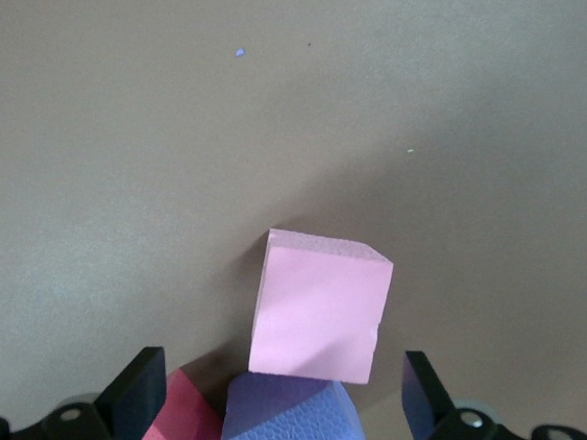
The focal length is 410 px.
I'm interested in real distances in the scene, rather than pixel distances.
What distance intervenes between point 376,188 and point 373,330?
0.089m

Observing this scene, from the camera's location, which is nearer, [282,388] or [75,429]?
[75,429]

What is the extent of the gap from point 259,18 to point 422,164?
5.04 inches

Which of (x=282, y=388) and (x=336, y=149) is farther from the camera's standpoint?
(x=336, y=149)

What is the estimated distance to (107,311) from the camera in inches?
9.58

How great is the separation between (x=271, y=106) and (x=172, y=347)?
15.7 cm

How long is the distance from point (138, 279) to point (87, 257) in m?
0.032

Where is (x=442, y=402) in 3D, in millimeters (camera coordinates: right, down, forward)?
(43, 53, 114)

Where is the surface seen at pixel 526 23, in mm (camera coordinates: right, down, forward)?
(141, -120, 238)

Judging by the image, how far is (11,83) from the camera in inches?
8.83

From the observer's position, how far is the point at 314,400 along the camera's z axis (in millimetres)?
194

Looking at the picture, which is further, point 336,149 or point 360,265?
point 336,149

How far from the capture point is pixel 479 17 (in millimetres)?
236

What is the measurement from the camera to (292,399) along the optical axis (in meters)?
0.201

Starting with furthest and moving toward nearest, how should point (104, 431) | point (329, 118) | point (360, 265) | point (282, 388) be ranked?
point (329, 118) → point (282, 388) → point (360, 265) → point (104, 431)

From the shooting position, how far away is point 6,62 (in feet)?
0.731

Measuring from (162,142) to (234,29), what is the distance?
76 mm

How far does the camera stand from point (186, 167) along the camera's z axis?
0.236 meters

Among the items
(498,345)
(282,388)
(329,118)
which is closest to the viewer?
(282,388)

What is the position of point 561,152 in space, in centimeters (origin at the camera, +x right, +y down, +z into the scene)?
(17.1, -4.3, 24.9)

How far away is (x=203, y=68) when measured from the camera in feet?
0.753

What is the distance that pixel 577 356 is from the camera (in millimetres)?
266
